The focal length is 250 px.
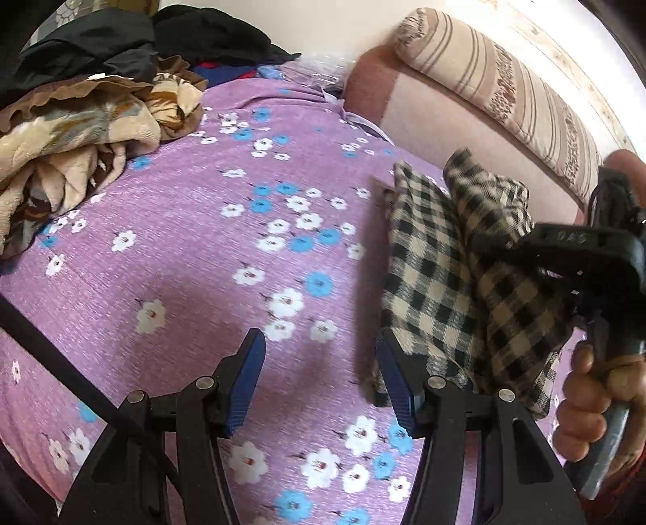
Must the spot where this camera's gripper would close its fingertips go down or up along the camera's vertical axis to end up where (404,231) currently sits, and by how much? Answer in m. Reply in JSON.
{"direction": "up", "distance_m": 0.066}

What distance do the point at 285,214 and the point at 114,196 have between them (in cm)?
19.1

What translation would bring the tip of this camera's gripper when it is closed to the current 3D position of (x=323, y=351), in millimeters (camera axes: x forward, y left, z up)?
(36, -2, -22)

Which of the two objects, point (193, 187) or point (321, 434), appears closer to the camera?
point (321, 434)

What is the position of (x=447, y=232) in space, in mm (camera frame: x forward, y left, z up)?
(214, -120, 35)

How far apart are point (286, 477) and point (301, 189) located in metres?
0.265

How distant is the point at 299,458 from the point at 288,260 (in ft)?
0.493

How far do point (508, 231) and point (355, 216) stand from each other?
15.9 centimetres

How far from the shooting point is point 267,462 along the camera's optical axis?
111 millimetres

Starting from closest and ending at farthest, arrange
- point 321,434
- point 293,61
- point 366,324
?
point 321,434, point 366,324, point 293,61

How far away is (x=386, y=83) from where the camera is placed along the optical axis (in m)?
0.404

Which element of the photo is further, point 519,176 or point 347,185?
point 519,176

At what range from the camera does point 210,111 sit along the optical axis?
0.304 metres

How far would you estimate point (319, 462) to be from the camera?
0.119 metres

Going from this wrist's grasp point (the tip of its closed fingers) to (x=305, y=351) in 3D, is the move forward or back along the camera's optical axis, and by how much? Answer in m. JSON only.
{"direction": "forward", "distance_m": 0.033}

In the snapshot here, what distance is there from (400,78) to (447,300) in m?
0.483

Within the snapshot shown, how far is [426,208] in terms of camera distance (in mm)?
234

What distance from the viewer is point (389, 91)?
1.346 feet

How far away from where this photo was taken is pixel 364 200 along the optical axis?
0.289m

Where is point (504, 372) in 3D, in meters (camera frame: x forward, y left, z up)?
(0.140, -0.141, -0.079)

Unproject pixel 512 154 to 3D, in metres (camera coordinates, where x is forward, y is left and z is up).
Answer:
(0.404, -0.446, 0.268)

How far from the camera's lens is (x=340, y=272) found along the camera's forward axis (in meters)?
0.212

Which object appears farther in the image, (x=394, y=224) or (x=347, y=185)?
(x=347, y=185)

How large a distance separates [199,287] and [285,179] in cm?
16.2

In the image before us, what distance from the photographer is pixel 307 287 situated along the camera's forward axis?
194mm

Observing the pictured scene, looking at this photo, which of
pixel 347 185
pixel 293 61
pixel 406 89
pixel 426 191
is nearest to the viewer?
pixel 426 191

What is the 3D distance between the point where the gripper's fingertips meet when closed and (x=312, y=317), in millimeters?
50
